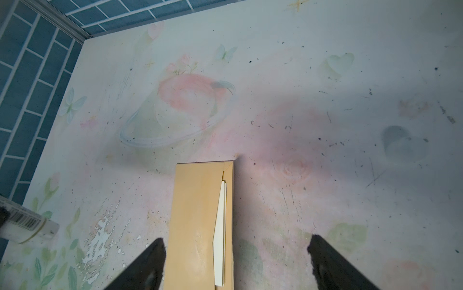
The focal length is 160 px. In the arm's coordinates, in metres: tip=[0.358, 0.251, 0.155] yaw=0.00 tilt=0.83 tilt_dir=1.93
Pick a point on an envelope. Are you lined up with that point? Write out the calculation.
Envelope: pixel (195, 213)
Where the gripper would land if it went straight down: (271, 222)
Error right in the picture ≈ -0.116 m
Error up in the picture ≈ 0.009 m
Picture right, in the arm's axes = (cos(yaw), sin(yaw)) = (cos(0.00), sin(0.00)) = (1.000, 0.000)
Picture up, in the arm's axes = (-sin(yaw), cos(yaw)) = (0.000, 1.000)
Move = error right × picture right + error up × picture up = -0.116 × (1.000, 0.000) + 0.009 × (0.000, 1.000) = (-0.116, 0.009) m
New position = tip + move = (0.358, 0.251) + (-0.116, 0.009) = (0.242, 0.260) m
Distance to move = √((-0.116)² + 0.009²) = 0.116 m
Lined up (within 0.02 m)? 0.116 ≥ 0.02, so no
